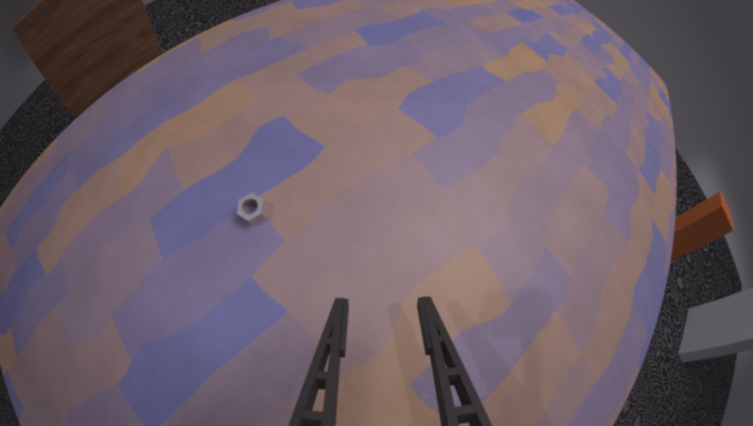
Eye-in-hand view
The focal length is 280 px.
Prompt: Nearest to the fingers out of the nut @ x=247, y=204 and the spot at x=469, y=370?
Response: It's the spot at x=469, y=370.

Prompt: Where do I need to move, side to side and up and down, to be pointing at the spot at x=321, y=155?
Response: Move 46 millimeters left and 36 millimeters up.

Prompt: Does reaching the spot at x=196, y=233 mean moving the hand left or right?
Response: Hmm, left.

Prompt: In the approach direction, what's the distance between the fingertips and the spot at x=196, y=233?
Response: About 64 millimeters.

Prompt: How far forward is the spot at x=321, y=155, measured from the fingertips along where the gripper points?
Response: 127 millimeters or so.

